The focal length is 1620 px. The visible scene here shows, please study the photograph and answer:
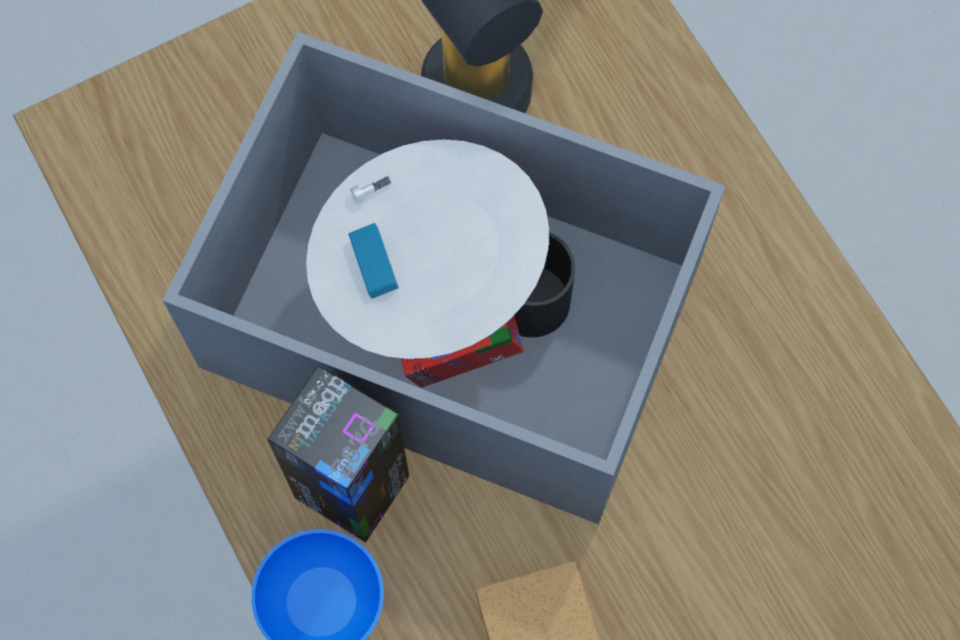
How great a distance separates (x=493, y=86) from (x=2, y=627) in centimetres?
118.0

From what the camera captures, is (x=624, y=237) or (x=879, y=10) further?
(x=879, y=10)

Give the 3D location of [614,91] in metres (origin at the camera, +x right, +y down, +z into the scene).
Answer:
(0.127, -0.216, 1.532)

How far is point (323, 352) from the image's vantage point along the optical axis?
126.6 cm

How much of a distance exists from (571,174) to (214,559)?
107.0 centimetres

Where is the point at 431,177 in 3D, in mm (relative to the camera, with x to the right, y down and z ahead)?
(-41, -120, 1368)

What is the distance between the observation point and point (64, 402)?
2.322 meters

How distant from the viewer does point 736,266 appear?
147.2 cm

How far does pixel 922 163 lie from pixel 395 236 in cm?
132.6

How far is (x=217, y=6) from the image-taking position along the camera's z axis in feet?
8.335

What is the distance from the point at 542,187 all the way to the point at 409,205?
134 millimetres

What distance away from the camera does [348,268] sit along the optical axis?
1.346 m

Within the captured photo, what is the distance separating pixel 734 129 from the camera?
151.8cm

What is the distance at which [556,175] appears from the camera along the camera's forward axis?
1399 mm

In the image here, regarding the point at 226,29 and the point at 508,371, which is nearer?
the point at 508,371

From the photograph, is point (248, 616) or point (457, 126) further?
point (248, 616)

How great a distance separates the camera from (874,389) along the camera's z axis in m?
1.431

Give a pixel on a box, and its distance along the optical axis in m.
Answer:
[341, 453], 1.216 m

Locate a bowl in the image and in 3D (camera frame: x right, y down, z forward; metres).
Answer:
(317, 589), at (-0.137, 0.228, 1.369)
